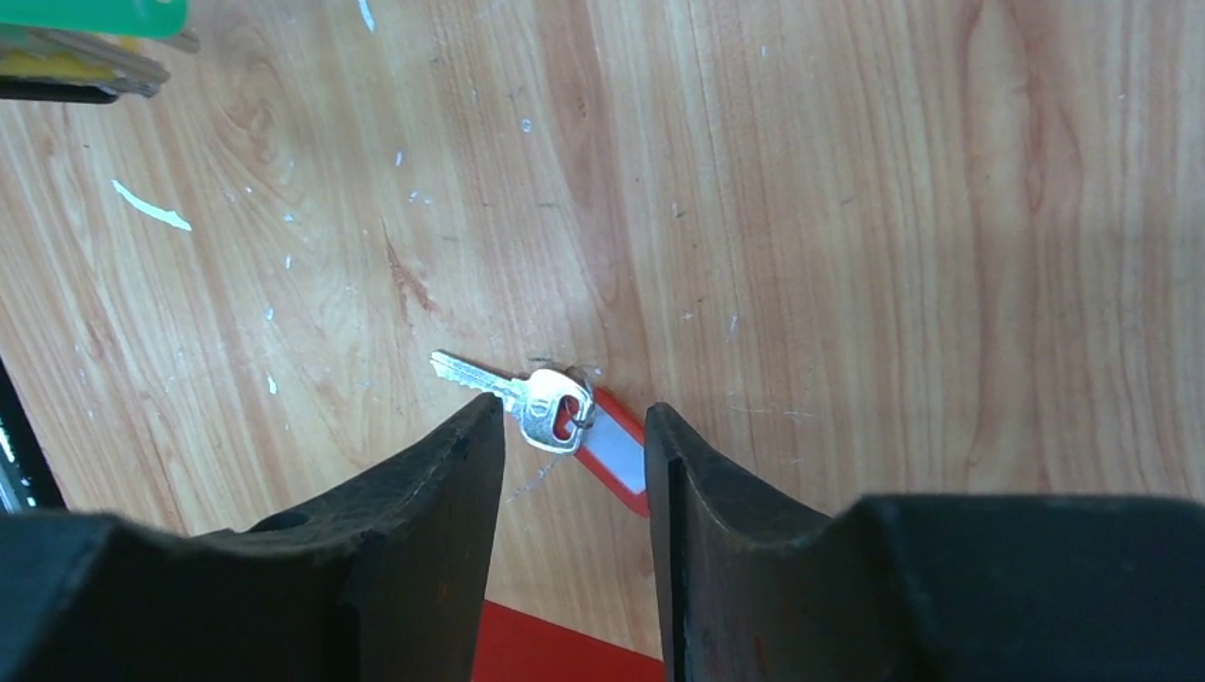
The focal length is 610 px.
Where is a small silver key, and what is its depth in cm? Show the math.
Position in the image: (533, 394)
Edge pixels: (436, 372), (589, 422)
Apparent size = √((589 - 436)² + (422 - 372)²) = 161 px
Real size ≈ 5.1 cm
Distance from the camera = focal length × real size / apparent size = 610 × 5.1 / 161 = 19.3 cm
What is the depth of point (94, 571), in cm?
3.3
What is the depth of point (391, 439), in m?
0.203
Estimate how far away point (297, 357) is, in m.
0.205
